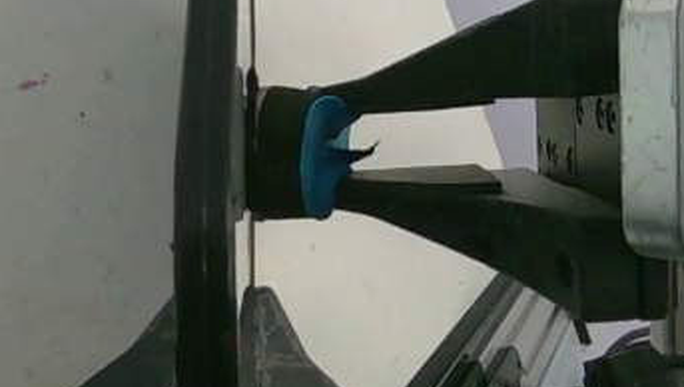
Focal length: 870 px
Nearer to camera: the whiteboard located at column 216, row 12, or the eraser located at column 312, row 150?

It's the whiteboard.

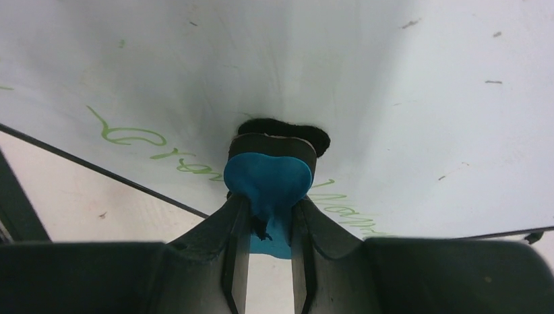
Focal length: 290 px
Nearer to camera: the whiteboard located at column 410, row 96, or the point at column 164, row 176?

It's the whiteboard located at column 410, row 96.

